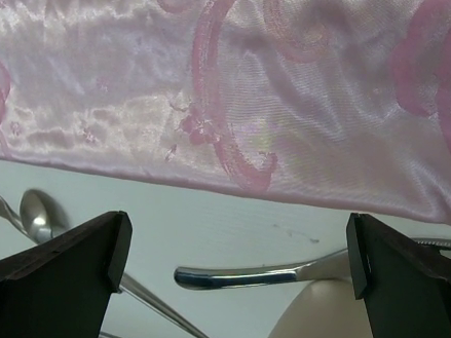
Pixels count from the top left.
From the camera's view, compared with the spoon near x=39, y=224, is the shiny pink satin cloth near x=374, y=69 right or left? -> right
Is the spoon near x=39, y=224 a place that the shiny pink satin cloth near x=374, y=69 reaches by moving closer to the camera or farther from the camera? -> farther
Moving the spoon near x=39, y=224 toward the shiny pink satin cloth near x=374, y=69: up or down, as seen in the picture? -> up
